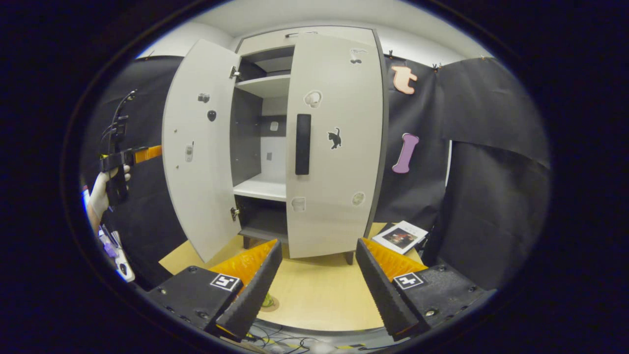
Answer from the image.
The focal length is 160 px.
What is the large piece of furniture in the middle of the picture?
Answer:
A cabinet
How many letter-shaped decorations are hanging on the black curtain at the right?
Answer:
Two
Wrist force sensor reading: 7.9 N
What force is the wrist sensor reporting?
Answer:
7.9 N
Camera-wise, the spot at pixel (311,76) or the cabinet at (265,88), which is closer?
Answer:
Of the spot at pixel (311,76) and the cabinet at (265,88), nearest the camera position is the spot at pixel (311,76).
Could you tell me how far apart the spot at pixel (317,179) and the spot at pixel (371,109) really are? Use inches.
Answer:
The actual distance between the spot at pixel (317,179) and the spot at pixel (371,109) is close to 10.3 in.
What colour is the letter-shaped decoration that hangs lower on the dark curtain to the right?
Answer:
It is purple.
